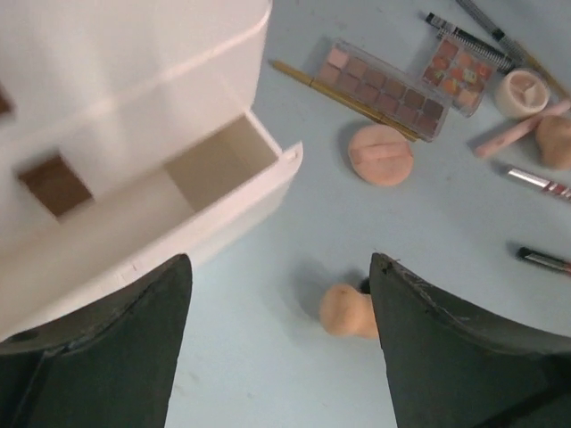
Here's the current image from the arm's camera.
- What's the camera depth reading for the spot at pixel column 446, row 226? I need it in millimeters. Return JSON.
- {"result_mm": 344}
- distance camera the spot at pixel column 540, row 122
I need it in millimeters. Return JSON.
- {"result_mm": 380}
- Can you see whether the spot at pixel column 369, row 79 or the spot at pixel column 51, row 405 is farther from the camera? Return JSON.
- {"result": "spot at pixel column 369, row 79"}
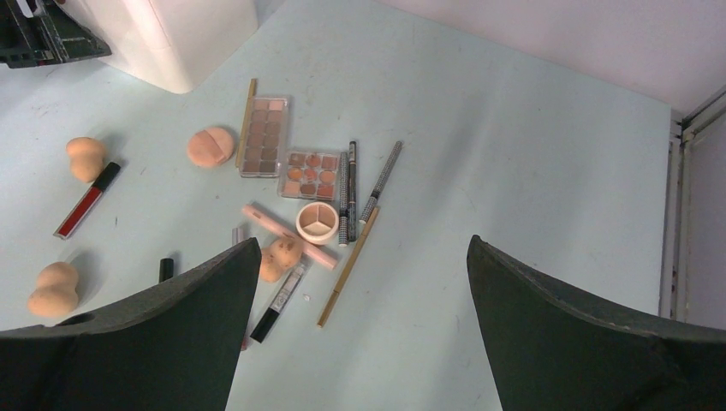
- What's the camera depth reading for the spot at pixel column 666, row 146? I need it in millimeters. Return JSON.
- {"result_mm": 530}
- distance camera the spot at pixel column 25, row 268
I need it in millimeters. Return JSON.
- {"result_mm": 395}
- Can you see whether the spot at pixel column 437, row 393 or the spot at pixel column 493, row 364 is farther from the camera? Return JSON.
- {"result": "spot at pixel column 437, row 393"}
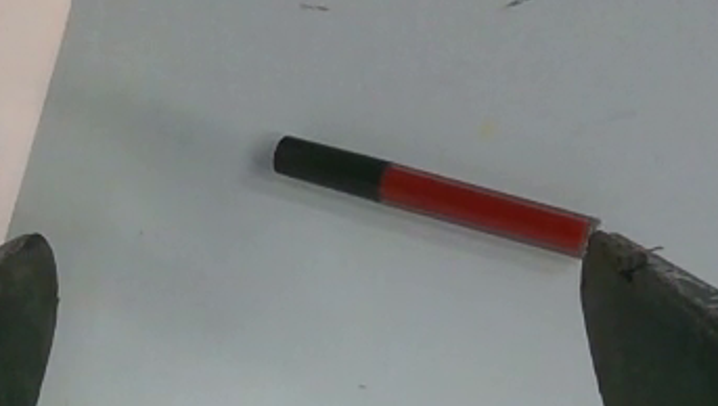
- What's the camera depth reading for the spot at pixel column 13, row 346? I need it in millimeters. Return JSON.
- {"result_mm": 127}
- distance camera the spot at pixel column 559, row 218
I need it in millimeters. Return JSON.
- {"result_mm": 265}
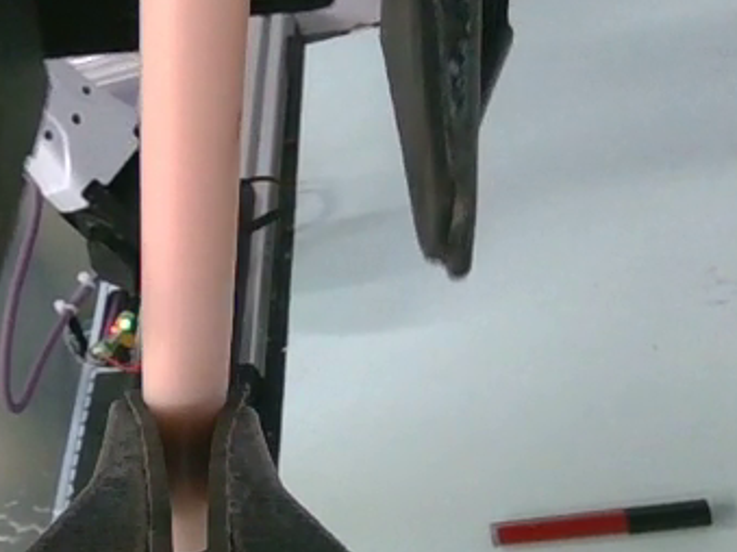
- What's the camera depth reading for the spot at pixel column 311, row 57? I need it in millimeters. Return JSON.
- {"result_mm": 769}
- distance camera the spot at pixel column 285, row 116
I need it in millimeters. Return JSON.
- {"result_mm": 742}
